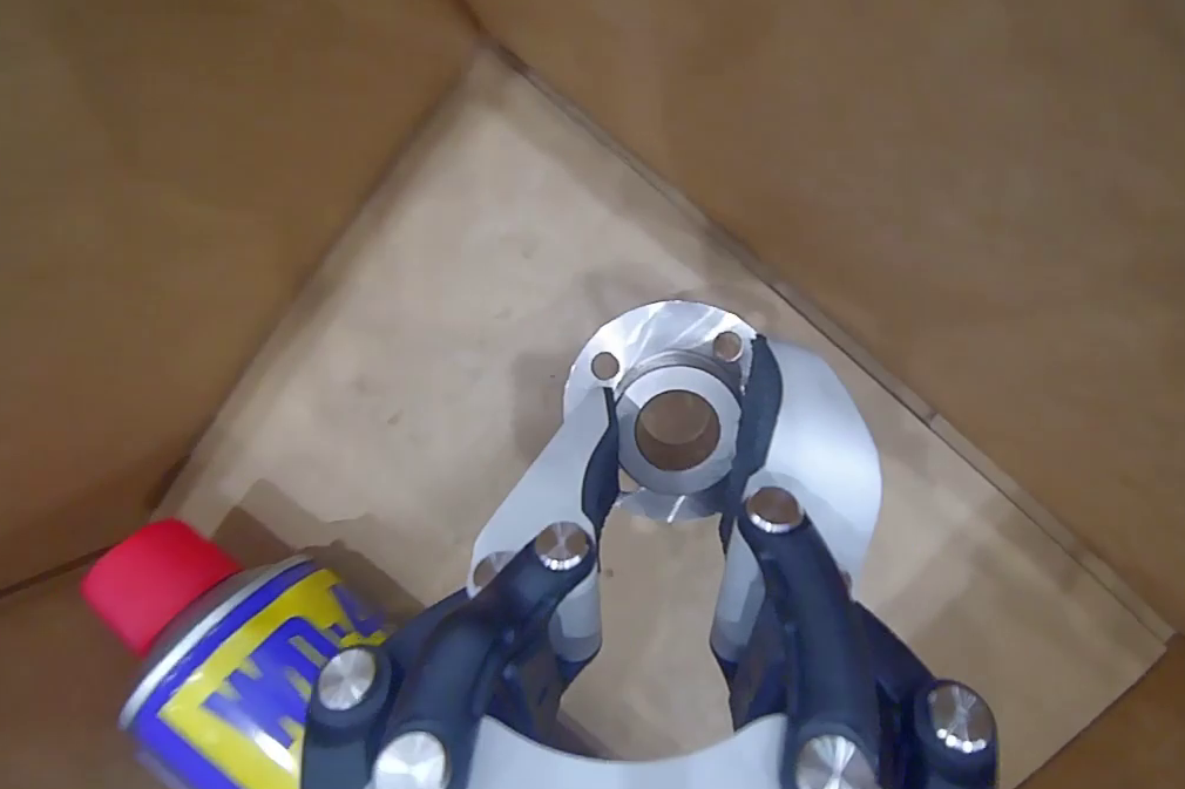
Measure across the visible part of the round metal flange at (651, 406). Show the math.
Physical span ≈ 5.1 cm
Edges: (632, 510), (672, 302)
Span in the image = sqrt((672 - 632)^2 + (510 - 302)^2) = 212 px
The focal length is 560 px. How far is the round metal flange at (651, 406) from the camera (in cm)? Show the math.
Depth = focal length * physical span / span in the image = 560 * 5.1 / 212 = 13.5 cm
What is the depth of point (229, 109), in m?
0.111
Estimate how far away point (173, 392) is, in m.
0.156
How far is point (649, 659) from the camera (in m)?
0.178
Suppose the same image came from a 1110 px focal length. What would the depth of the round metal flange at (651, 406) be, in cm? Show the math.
Depth = focal length * physical span / span in the image = 1110 * 5.1 / 212 = 26.7 cm
